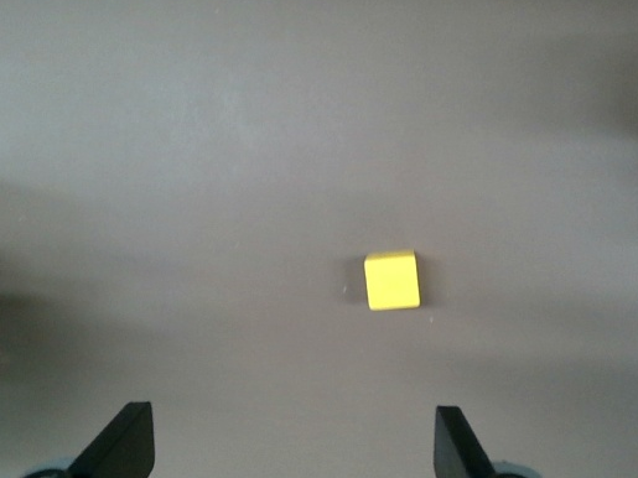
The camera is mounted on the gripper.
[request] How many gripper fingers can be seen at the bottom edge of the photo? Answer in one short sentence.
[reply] Two gripper fingers can be seen.
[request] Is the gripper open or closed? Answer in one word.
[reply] Open
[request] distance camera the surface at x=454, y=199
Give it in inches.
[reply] 19.5
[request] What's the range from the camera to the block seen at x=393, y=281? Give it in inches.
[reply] 18.4
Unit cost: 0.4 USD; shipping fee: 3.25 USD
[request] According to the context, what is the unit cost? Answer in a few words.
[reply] 0.4 USD
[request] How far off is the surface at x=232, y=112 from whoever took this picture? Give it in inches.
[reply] 20.8
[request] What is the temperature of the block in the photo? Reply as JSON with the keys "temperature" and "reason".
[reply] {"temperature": null, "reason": "The photo can't show how warm or cold the block is."}
